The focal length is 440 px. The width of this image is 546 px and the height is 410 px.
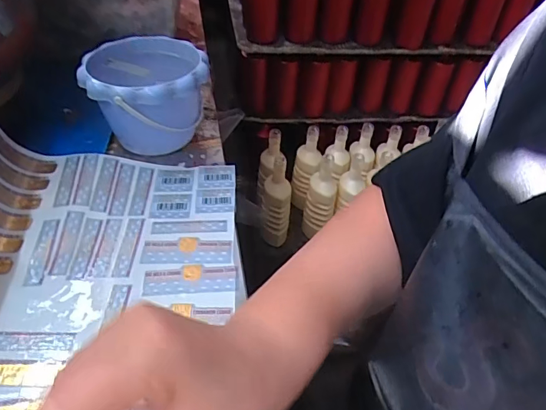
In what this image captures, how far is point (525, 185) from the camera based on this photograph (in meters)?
0.202

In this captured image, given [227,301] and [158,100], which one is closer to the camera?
[227,301]

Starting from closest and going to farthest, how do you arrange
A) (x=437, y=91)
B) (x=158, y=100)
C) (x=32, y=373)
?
1. (x=32, y=373)
2. (x=158, y=100)
3. (x=437, y=91)

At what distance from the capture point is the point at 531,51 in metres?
0.222

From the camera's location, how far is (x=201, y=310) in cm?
41.0

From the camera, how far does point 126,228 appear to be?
0.488 metres

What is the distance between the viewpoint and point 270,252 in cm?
124.6

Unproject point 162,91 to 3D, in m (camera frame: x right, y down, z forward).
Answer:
(-0.126, -0.129, 0.497)

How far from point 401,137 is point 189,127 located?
0.849m

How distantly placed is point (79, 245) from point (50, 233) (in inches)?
1.41

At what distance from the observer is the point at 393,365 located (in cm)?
25.2

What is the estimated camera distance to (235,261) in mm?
457

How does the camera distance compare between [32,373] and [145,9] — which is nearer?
[32,373]

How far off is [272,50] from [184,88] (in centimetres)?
70.8

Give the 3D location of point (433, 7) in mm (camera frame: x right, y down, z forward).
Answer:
(417, -513, 1127)

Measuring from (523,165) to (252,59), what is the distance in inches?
42.92

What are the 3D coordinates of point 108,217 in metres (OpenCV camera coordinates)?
(-0.188, 0.014, 0.500)

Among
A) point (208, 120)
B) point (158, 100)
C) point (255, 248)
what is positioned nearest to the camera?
point (158, 100)

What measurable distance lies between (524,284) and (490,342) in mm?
32

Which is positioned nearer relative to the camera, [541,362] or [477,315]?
[541,362]

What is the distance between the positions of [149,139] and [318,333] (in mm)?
391

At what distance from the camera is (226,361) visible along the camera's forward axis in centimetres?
19.9

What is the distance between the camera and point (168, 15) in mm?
736
